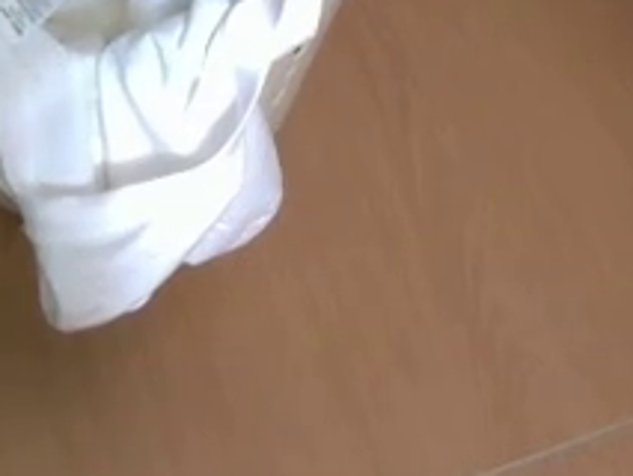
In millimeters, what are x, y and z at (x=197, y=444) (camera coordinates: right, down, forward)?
(-94, 163, 763)

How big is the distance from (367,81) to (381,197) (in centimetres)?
11.8

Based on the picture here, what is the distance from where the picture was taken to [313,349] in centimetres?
80.2

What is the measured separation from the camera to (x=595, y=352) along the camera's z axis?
0.83 metres

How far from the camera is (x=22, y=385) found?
0.77 meters

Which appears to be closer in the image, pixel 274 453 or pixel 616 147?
pixel 274 453

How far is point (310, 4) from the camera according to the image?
47.6cm

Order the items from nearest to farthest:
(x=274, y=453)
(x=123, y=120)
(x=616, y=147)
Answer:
(x=123, y=120)
(x=274, y=453)
(x=616, y=147)

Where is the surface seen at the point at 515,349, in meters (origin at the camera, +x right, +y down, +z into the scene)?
(0.165, 0.092, 0.820)

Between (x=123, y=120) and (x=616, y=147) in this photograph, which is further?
(x=616, y=147)

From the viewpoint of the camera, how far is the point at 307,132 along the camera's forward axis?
0.87 metres

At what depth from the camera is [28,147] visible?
472 mm

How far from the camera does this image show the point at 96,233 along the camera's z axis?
0.48 m

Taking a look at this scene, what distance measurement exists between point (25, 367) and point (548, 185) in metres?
0.48

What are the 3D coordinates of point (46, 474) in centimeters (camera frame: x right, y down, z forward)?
(-21.1, 18.4, 74.4)

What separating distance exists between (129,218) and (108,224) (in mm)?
11

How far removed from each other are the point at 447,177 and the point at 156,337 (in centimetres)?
29.5

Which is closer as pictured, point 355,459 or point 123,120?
point 123,120

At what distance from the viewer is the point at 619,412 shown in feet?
2.65

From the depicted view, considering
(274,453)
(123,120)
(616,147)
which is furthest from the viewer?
(616,147)

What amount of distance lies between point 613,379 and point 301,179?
31.0 cm

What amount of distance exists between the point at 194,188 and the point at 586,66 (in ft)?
1.83

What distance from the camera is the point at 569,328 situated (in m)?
0.83
